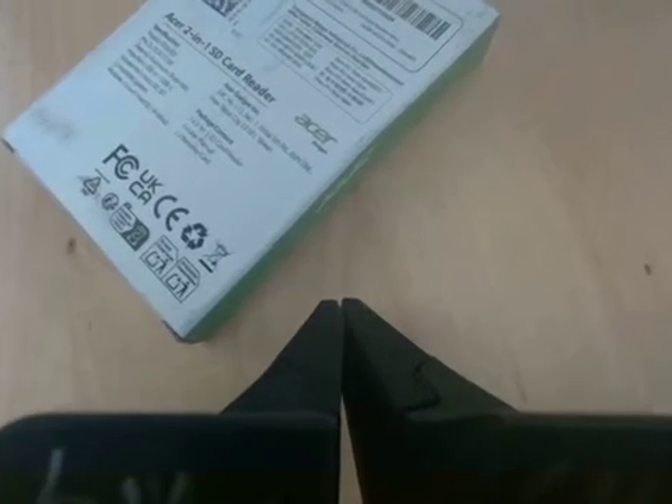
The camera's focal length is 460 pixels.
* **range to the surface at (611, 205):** 12 centimeters.
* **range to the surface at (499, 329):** 11 centimeters.
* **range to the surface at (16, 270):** 12 centimeters.
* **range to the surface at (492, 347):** 11 centimeters.
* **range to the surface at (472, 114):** 13 centimeters.
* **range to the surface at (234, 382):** 11 centimeters.
